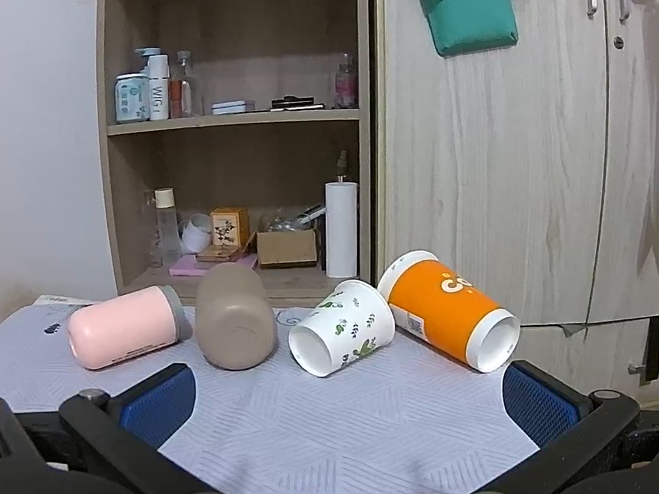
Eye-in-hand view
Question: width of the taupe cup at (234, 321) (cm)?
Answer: 7 centimeters

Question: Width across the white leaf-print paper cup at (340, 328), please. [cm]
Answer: 6 centimeters

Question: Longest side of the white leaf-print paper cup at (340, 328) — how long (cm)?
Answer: 10 centimeters

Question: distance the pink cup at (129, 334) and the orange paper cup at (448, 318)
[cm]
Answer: 30 centimeters

